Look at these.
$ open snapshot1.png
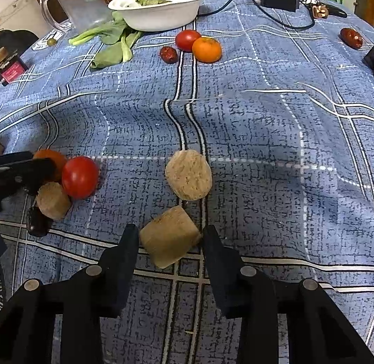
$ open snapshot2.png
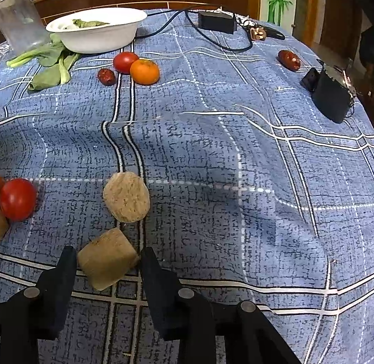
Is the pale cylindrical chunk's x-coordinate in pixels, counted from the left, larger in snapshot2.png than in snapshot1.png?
no
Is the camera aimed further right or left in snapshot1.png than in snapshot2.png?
left
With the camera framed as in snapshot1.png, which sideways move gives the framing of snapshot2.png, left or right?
right
